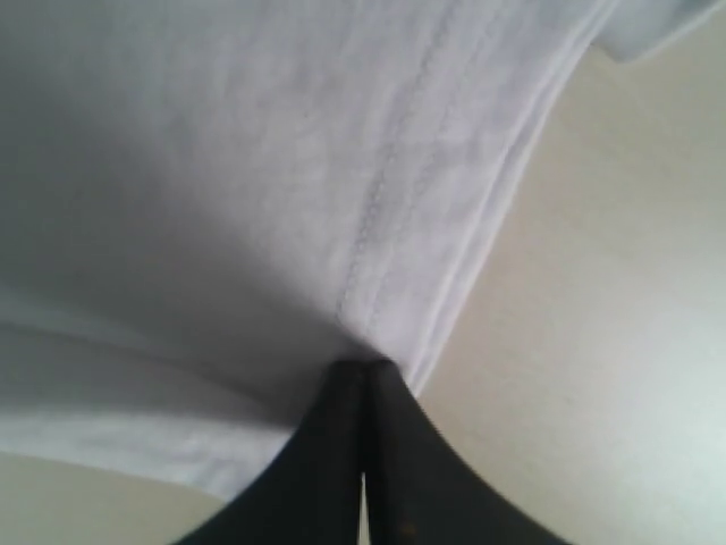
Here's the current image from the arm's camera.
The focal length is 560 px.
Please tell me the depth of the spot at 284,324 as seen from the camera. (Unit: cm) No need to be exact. Depth: 11cm.
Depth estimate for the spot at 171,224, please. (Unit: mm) Approximately 97mm.
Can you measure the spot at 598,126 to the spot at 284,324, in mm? Straight line: 66mm.
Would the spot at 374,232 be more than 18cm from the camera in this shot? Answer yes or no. no
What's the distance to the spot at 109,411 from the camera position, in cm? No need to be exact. Depth: 11cm.
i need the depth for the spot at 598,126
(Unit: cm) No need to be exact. 9cm.
